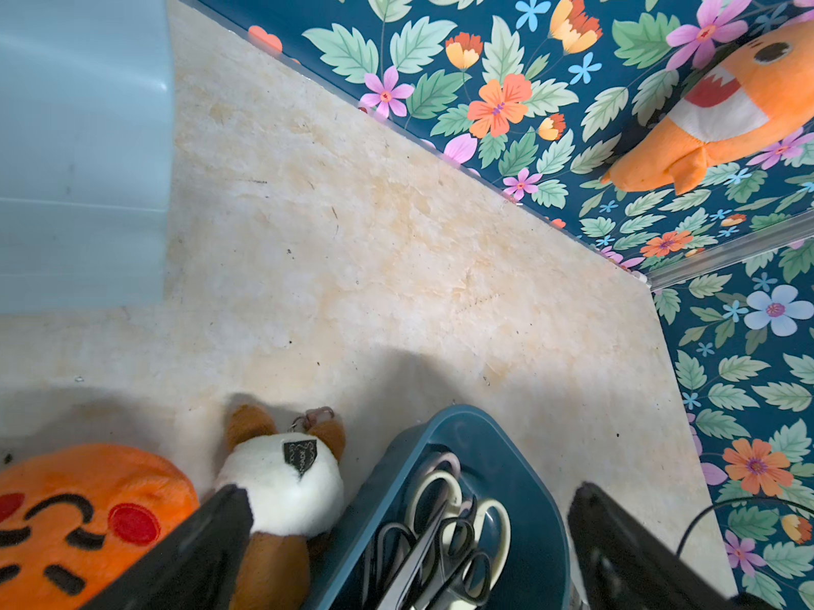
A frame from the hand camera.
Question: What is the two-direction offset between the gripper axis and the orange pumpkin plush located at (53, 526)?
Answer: Left 5.2 in, down 1.4 in.

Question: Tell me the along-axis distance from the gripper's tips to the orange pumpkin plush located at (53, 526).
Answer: Approximately 0.6 in.

